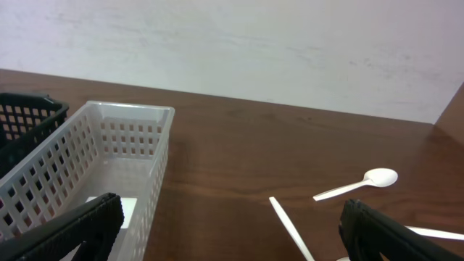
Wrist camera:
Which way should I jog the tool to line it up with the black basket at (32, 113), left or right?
Left.
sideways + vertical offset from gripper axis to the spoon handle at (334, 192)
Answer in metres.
0.161 m right / 0.168 m down.
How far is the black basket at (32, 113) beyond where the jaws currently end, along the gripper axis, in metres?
0.239 m.
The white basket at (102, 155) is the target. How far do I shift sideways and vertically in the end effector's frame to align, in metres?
0.201 m left / 0.118 m down.
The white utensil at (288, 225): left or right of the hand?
Right.
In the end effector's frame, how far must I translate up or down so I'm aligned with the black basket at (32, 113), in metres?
0.047 m down.
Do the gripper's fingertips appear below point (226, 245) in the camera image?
No.
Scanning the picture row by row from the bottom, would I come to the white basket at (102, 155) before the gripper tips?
No.
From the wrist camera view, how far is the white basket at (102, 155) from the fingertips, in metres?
0.336 m.
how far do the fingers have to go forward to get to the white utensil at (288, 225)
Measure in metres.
0.151 m.
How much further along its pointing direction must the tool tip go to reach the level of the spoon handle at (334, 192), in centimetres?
21.9 cm.
